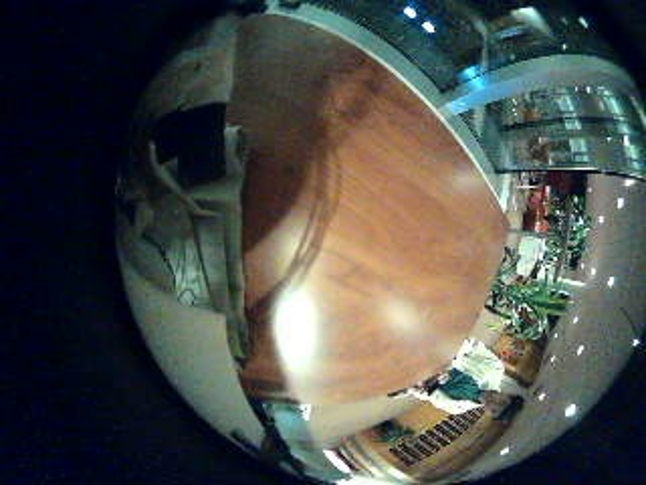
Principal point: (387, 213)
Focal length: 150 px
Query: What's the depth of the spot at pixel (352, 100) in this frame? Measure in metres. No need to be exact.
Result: Approx. 0.15 metres.
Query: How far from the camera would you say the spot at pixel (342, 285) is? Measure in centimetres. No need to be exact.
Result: Approx. 16 centimetres.
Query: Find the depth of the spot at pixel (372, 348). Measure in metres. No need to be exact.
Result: Approx. 0.20 metres.
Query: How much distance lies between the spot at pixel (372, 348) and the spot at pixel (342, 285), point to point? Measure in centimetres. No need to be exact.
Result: Approx. 14 centimetres.
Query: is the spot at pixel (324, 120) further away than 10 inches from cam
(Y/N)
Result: N.
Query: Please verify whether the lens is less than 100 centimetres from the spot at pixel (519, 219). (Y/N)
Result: N.
